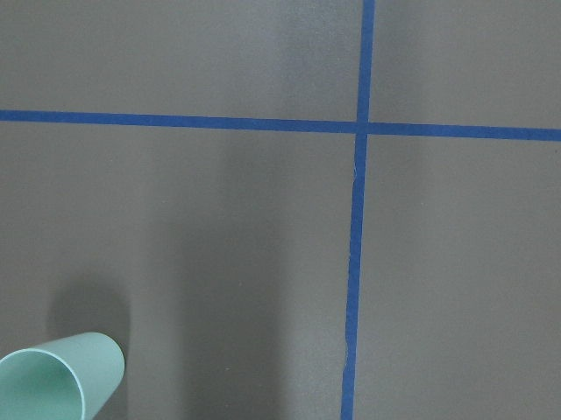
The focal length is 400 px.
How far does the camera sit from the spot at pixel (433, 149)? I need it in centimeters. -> 34.7 centimeters
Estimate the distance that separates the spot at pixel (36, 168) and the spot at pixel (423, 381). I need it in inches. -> 15.4 inches
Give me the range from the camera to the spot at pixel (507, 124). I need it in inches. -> 13.5 inches
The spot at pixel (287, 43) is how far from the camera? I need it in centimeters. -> 35.6 centimeters
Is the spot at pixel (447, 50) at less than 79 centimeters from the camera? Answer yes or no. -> yes
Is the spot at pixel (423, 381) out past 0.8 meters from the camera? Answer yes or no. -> no
